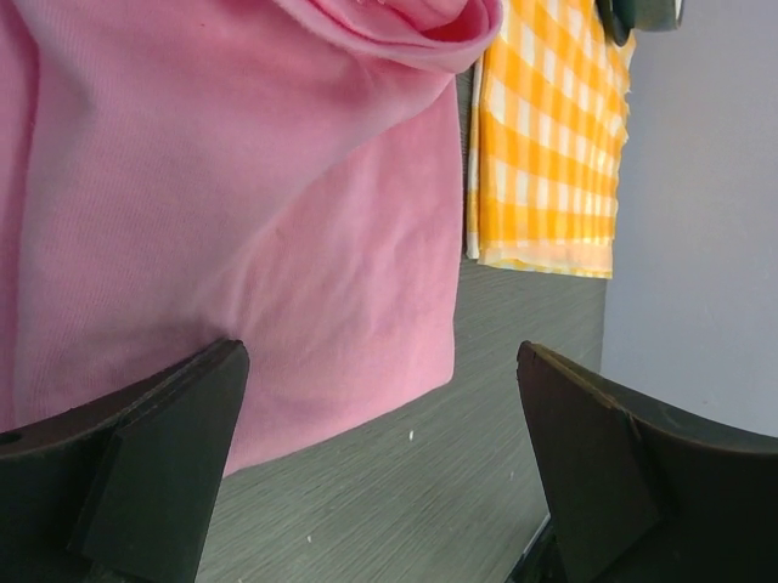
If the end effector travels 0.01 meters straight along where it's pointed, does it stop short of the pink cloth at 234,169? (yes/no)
Yes.
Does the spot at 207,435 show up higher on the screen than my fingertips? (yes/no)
No.
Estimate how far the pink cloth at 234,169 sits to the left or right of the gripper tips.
3.8 centimeters to the left, approximately.
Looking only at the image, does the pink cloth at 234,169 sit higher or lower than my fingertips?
In the image, the pink cloth at 234,169 appears higher than the fingertips.
